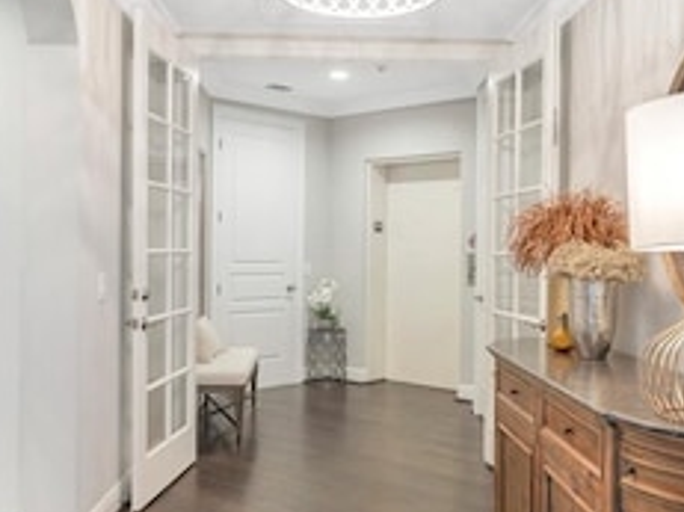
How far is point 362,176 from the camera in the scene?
698 centimetres

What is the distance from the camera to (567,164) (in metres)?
3.63

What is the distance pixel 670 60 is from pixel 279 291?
4584 mm

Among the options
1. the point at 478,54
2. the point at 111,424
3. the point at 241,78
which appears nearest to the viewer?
the point at 111,424

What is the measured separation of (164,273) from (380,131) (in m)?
3.44

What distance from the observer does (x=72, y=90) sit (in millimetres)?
3015

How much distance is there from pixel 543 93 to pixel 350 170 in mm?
3434

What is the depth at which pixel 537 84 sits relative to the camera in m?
3.97

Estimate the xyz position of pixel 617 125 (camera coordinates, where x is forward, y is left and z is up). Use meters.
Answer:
(3.09, -1.16, 0.55)

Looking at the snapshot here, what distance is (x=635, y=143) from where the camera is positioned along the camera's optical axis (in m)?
1.80

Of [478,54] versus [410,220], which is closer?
[478,54]

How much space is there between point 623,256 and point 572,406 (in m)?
0.71

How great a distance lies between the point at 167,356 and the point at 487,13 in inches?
99.7

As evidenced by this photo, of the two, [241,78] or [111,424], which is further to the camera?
[241,78]

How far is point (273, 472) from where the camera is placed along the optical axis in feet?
13.7

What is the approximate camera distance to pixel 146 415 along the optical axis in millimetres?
3560

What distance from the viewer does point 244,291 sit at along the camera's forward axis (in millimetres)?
6491

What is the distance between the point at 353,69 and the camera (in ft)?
17.0

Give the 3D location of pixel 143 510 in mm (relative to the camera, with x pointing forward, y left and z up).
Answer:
(3532, 936, -1208)

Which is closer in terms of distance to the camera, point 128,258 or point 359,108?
point 128,258

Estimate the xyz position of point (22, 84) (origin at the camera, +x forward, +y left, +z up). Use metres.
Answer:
(3.07, 1.30, 0.70)

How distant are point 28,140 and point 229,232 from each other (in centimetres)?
332

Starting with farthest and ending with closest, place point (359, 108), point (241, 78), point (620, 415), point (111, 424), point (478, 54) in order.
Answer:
1. point (359, 108)
2. point (241, 78)
3. point (478, 54)
4. point (111, 424)
5. point (620, 415)
